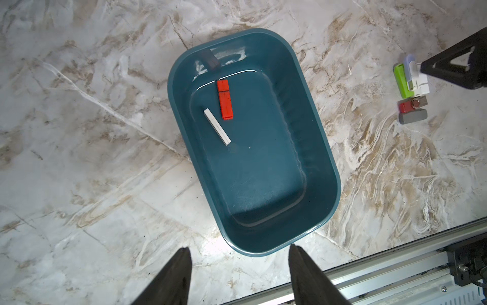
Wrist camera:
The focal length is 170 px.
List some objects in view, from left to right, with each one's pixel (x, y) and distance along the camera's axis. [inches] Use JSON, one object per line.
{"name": "white plastic object", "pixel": [217, 126], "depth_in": 9.5}
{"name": "red block", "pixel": [222, 85], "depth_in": 9.9}
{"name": "red block", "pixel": [226, 109], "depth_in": 9.9}
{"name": "teal plastic bin", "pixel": [247, 118], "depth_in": 10.4}
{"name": "green block", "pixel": [399, 72], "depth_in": 12.0}
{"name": "red block", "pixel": [405, 107], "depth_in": 12.0}
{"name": "gray block", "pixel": [416, 115], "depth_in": 12.2}
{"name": "white block", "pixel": [424, 89], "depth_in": 12.3}

